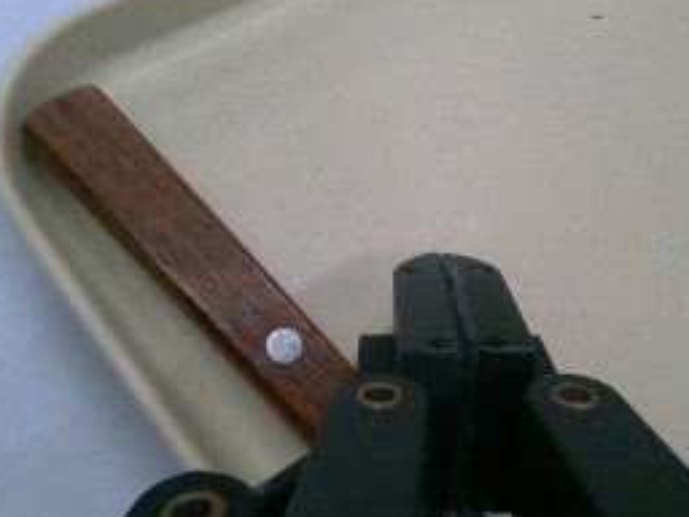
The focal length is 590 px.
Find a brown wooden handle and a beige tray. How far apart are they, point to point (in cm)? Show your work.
Brown wooden handle: pixel (82, 135), depth ≈ 10.3 cm
Beige tray: pixel (660, 138), depth ≈ 14.6 cm
Offset across the image ≈ 12.3 cm
Depth offset = 14.6 - 10.3 = 4.3 cm
Total distance = √(offset across the image² + depth offset²) = √(12.3² + 4.3²) = 13.0 cm
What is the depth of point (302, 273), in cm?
11.5
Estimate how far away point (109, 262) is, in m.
0.107
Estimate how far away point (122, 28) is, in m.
0.118
